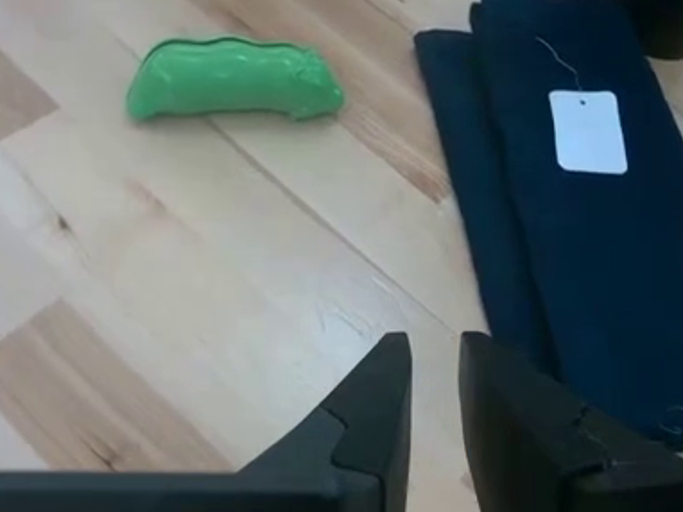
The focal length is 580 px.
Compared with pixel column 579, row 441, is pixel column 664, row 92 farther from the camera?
yep

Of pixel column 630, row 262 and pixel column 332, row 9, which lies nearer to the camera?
pixel column 630, row 262

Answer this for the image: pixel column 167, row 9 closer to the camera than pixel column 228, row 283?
nope

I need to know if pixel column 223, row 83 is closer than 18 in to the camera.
yep

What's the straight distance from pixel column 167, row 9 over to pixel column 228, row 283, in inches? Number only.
6.1

